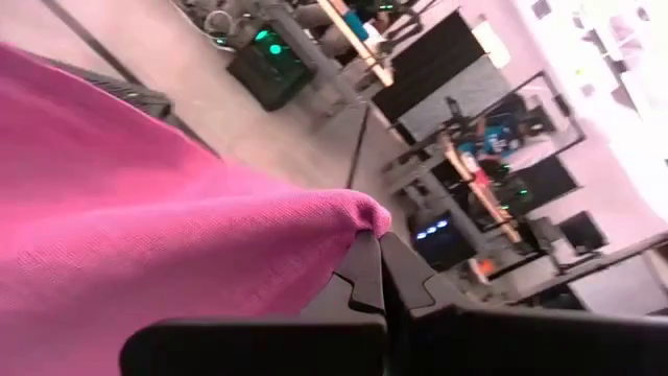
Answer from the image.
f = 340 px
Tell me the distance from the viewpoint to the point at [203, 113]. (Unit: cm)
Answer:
224.6cm
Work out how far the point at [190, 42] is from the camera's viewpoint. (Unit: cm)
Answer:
257.2cm
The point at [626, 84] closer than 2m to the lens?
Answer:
nope
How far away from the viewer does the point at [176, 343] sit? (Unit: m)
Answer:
0.034m
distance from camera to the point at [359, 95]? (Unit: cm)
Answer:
313.4cm
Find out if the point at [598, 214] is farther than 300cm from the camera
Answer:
yep
